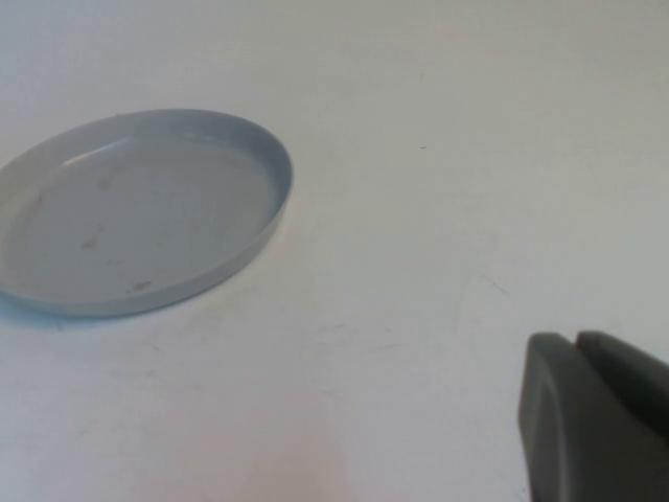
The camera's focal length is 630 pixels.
Operator: camera-to-point (281, 59) minus camera-to-grey plate seen at (267, 167)? Give it in cm.
Robot: 13.6
Operator: Need depth of point (95, 366) from the camera. Give it in cm.
Robot: 30.5
Operator: Where along the depth axis is point (101, 404), counting from the camera? Give it in cm.
Robot: 28.9
Operator: More than 100cm between the camera and point (93, 158)?
Robot: no
